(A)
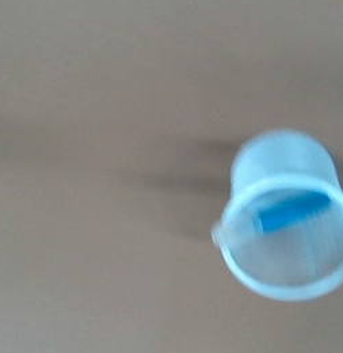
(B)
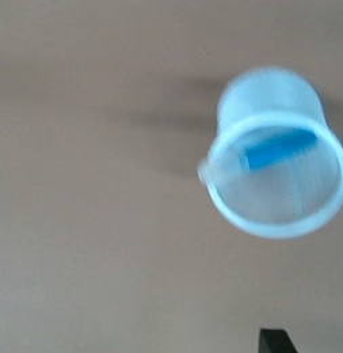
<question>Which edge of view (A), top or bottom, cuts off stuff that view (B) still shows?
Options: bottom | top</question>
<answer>bottom</answer>
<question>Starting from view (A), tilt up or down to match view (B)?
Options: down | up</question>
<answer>down</answer>
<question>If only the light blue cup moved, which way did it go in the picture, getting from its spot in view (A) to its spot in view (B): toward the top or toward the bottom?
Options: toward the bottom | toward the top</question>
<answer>toward the top</answer>
